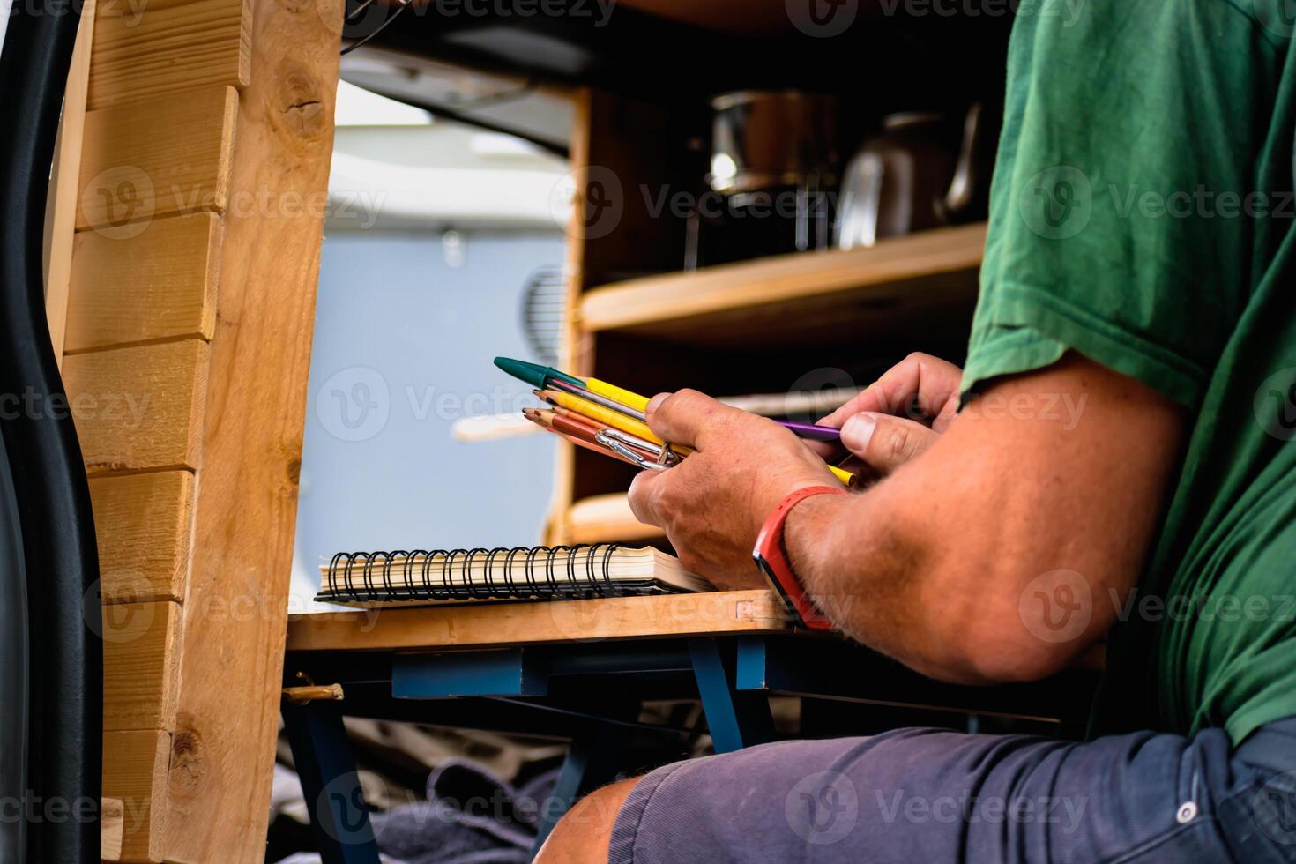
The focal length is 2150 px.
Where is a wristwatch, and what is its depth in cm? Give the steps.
Pixel: (780, 563)
Endpoints: (785, 499), (793, 620)
Apparent span = sqrt((793 - 785)^2 + (620 - 499)^2) = 121 px
Actual span: about 5.3 cm
Distance = focal length * actual span / apparent span = 2150 * 5.3 / 121 = 94.2 cm
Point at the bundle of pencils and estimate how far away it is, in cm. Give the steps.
Pixel: (614, 417)
Endpoints: (495, 363), (852, 477)
Apparent span = sqrt((852 - 495)^2 + (477 - 363)^2) = 375 px
Actual span: about 18.8 cm
Distance = focal length * actual span / apparent span = 2150 * 18.8 / 375 = 107.8 cm
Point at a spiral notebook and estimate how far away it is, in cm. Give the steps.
Pixel: (502, 574)
Endpoints: (323, 578), (708, 582)
Apparent span = sqrt((708 - 323)^2 + (582 - 578)^2) = 385 px
Actual span: about 18.3 cm
Distance = focal length * actual span / apparent span = 2150 * 18.3 / 385 = 102.2 cm
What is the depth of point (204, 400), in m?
1.03
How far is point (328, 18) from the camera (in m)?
1.09
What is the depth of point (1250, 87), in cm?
87.4
